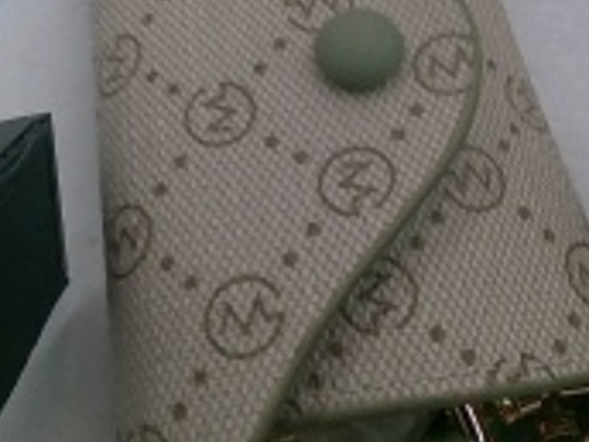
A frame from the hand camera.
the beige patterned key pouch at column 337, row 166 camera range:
3.2 in
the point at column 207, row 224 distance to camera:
3.1 in
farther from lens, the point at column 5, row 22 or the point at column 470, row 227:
the point at column 5, row 22
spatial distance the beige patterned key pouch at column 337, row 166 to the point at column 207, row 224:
0.6 in
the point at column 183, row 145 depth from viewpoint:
3.3 in
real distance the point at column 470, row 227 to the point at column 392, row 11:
1.0 in
